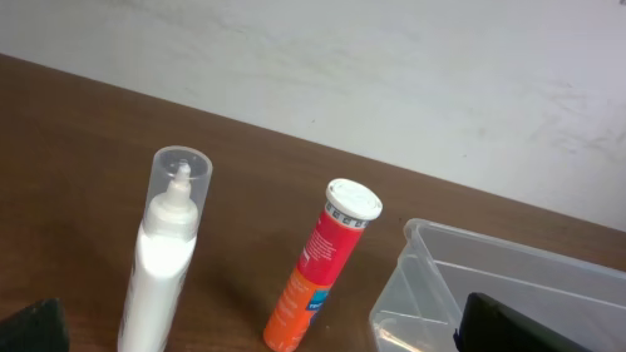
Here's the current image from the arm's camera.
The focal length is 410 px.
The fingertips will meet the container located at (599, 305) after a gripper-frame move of 29.7 cm to the right, 19.2 cm down and 20.2 cm forward.
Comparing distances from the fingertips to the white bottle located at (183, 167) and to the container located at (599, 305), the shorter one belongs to the white bottle.
